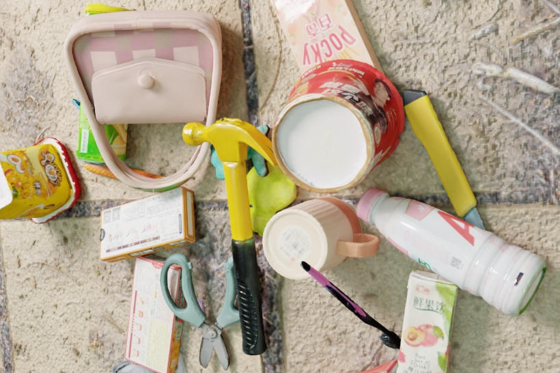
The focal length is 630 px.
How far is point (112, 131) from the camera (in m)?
0.840
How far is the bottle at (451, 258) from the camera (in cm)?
66.5
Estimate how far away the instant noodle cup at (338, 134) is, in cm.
68.0
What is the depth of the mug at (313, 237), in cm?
71.1
